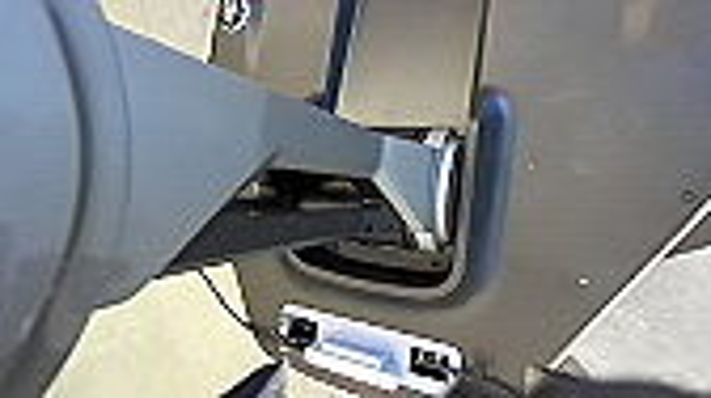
Operator: Estimate the true distance between point <264, 27> and point <222, 61>. Give it in inches.
Robot: 3.3 in
Operator: Would point <264, 27> be farther from the viewpoint than point <480, 35>? Yes or no?
Robot: yes
Operator: Depth-wise, which is further back, point <446, 319> or point <378, 23>?
Robot: point <378, 23>
Operator: Tell me: point <332, 82> or point <505, 256>, which is nearer the camera?
Robot: point <505, 256>
